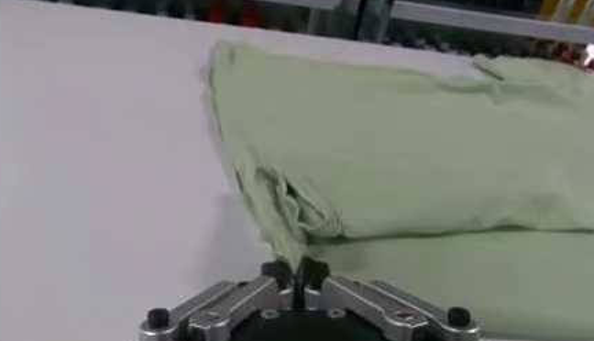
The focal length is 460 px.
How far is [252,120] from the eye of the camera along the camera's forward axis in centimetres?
34.4

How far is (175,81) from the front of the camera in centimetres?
37.8

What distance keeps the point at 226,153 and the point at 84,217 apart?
0.10 m

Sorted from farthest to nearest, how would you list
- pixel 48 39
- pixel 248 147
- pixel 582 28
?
pixel 582 28 → pixel 48 39 → pixel 248 147

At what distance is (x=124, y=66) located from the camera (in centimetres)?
37.9

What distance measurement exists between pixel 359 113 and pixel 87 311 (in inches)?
10.41

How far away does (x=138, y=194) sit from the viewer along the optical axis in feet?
0.85

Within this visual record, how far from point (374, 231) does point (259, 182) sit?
3.02 inches

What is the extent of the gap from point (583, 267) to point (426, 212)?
0.10m

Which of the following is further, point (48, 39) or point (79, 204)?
point (48, 39)

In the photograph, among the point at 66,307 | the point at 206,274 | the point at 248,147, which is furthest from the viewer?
the point at 248,147

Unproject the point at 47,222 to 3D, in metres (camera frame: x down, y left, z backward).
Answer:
(0.027, 0.130, -0.228)

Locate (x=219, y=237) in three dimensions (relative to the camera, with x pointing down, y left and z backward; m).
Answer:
(0.036, 0.043, -0.247)

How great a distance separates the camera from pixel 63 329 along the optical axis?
0.18 m

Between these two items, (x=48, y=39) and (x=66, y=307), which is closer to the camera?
(x=66, y=307)

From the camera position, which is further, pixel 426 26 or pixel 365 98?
pixel 426 26

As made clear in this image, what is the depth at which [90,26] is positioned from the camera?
432 millimetres

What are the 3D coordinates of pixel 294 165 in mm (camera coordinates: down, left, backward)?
(-3, 2, -309)

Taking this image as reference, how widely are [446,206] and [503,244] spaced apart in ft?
0.13

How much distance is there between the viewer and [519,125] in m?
0.44

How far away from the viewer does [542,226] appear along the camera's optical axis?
12.33 inches

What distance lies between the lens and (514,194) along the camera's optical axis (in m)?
0.33

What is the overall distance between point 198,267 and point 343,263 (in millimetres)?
83
